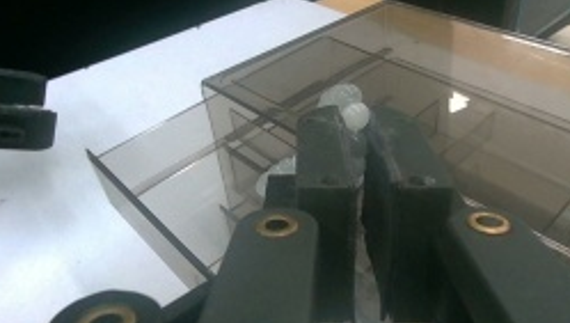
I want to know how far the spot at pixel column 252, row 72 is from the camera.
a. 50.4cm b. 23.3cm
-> b. 23.3cm
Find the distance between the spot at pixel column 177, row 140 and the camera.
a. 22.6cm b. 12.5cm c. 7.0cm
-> a. 22.6cm
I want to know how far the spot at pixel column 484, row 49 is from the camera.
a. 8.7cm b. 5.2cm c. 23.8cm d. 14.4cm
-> c. 23.8cm
